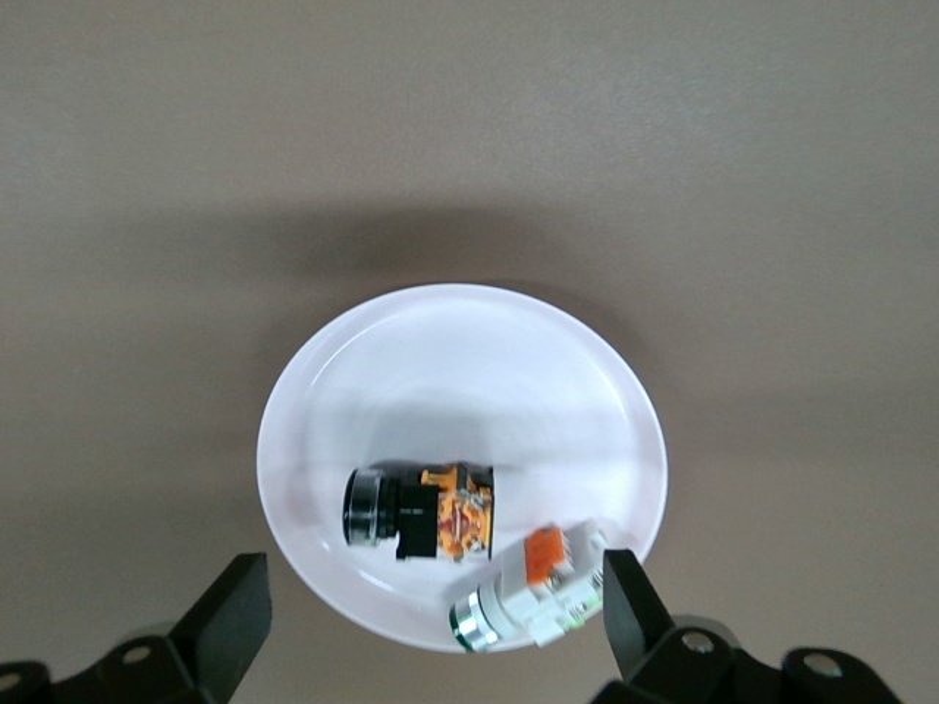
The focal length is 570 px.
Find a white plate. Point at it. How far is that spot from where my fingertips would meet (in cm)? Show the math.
Where the fingertips would meet: at (435, 560), depth ≈ 16.4 cm
White plate: at (445, 373), depth ≈ 25.9 cm
Forward = object depth − fingertip depth = 25.9 − 16.4 = 9.5 cm
Right of the fingertips ≈ -0.2 cm
Down from the fingertips ≈ -5.1 cm
Distance = √(forward² + right² + down²) = √(9.5² + (-0.2)² + (-5.1)²) = 10.8 cm
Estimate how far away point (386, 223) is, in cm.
24.3
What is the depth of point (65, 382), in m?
0.271
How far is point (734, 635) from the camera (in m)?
0.293
